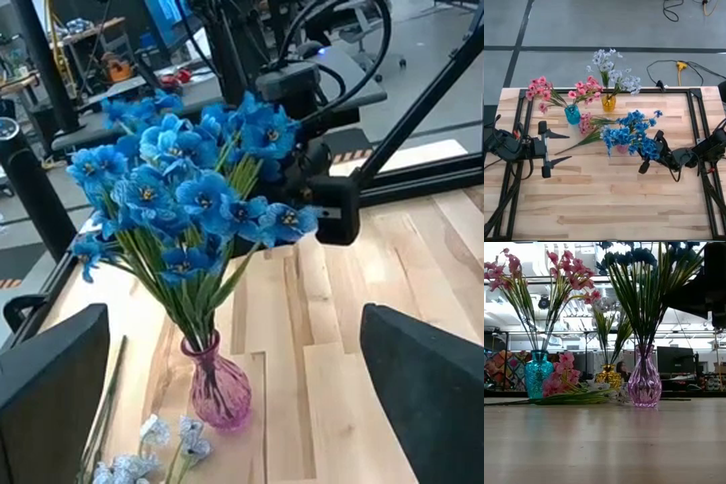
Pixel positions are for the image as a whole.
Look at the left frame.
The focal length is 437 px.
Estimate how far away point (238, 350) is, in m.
0.528
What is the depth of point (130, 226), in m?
0.280
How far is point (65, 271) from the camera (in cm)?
79.8
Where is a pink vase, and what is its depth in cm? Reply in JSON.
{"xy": [219, 388], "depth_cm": 41.2}
